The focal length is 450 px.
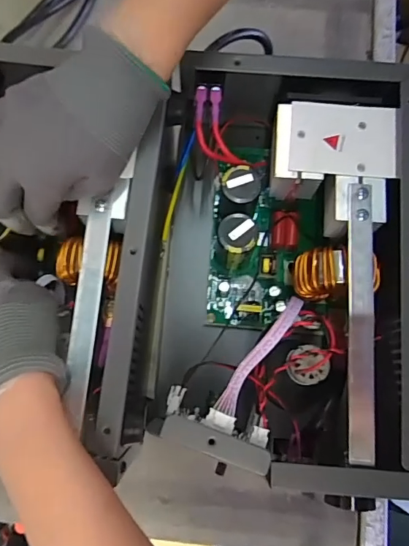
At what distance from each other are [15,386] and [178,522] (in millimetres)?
245

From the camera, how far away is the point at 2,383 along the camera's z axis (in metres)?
0.223

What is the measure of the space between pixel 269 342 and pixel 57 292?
0.163 m

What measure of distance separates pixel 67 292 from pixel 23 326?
0.302ft

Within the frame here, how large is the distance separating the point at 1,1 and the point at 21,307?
0.428m

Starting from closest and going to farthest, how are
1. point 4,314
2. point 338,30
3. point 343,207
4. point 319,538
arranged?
point 4,314 → point 343,207 → point 319,538 → point 338,30

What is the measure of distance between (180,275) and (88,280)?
145 mm

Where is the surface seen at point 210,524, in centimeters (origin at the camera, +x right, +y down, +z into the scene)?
(0.5, 22.2, 39.3)

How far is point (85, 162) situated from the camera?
266mm

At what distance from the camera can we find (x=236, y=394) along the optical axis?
28.3cm

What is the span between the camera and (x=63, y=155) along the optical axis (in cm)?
25.9

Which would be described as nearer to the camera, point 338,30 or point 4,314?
point 4,314

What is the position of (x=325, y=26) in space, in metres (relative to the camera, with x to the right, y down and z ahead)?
(0.128, -0.261, 0.502)

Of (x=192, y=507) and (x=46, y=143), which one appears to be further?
(x=192, y=507)

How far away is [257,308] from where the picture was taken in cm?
34.0

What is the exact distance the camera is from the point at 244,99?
1.259 feet

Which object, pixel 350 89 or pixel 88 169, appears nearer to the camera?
pixel 88 169

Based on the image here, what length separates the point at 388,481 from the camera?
25.5 centimetres

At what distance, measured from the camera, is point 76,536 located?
0.667 feet

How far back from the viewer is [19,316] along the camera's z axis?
0.818 ft

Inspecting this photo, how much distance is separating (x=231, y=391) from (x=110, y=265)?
0.118 metres

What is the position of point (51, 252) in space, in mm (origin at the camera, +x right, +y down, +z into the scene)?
(-121, -16, 353)

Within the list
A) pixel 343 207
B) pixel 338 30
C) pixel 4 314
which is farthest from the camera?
pixel 338 30
